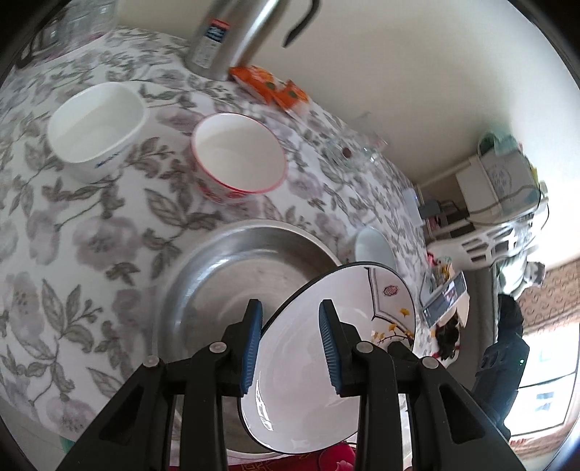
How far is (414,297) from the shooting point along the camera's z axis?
0.464 m

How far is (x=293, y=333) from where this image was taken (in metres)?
0.148

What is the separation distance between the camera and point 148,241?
0.632 ft

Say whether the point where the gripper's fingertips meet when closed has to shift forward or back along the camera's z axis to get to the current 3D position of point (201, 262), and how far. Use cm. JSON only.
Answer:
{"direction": "forward", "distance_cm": 4.1}

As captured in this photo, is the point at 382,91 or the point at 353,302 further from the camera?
the point at 382,91

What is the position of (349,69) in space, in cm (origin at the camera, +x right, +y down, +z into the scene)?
(14.3, -42.5, 38.6)

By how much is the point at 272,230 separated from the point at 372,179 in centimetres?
38.2

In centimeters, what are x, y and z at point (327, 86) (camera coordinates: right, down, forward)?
(9.5, -40.1, 43.5)

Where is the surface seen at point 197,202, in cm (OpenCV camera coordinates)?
(-10.5, -5.3, 23.5)

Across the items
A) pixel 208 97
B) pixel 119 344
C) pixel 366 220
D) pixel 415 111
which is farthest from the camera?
pixel 415 111

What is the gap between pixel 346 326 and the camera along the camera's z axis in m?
0.094

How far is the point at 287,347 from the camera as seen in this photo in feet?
0.484

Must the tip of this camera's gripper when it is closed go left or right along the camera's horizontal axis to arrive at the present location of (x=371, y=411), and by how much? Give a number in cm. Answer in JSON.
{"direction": "right", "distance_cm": 2.3}

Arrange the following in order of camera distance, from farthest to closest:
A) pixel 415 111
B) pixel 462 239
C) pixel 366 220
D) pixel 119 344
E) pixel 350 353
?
pixel 462 239 > pixel 415 111 > pixel 366 220 > pixel 119 344 > pixel 350 353

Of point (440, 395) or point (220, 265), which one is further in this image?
point (220, 265)

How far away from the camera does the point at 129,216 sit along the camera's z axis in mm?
185

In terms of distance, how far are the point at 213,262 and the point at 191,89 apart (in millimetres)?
296

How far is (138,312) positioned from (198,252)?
9.3 centimetres

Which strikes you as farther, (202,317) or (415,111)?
(415,111)

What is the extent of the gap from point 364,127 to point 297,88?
0.159m

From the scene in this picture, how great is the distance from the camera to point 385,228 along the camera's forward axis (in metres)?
0.452

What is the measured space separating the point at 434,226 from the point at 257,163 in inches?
28.79

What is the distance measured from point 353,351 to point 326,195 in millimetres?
322

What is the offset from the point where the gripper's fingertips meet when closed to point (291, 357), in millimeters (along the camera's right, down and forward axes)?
(2, 45, 20)

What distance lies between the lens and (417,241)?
558mm

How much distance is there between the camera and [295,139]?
360 millimetres

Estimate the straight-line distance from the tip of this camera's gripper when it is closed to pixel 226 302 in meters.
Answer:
0.089
